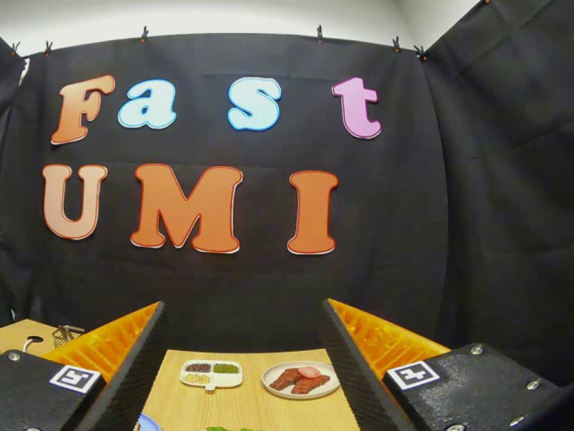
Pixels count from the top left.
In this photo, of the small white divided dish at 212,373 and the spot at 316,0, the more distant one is the spot at 316,0.
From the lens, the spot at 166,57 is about 108.8 centimeters away.
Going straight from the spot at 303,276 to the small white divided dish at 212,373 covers 46.7 centimeters.
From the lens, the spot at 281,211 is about 101.0 centimeters away.
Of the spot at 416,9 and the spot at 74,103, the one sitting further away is the spot at 416,9.
